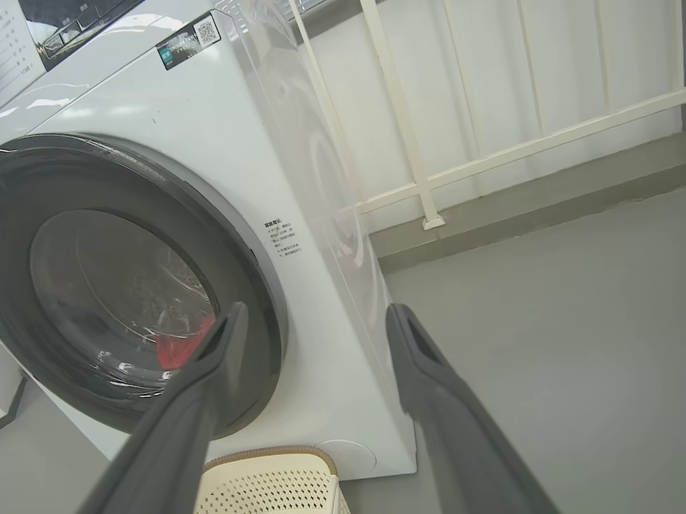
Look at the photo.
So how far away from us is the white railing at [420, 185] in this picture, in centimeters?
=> 127.1 centimeters
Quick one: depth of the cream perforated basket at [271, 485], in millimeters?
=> 576 millimeters
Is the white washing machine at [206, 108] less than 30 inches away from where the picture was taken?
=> yes
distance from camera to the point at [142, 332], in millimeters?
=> 588 millimeters
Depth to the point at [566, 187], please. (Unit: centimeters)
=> 121.6 centimeters
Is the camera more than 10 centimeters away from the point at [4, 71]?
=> yes
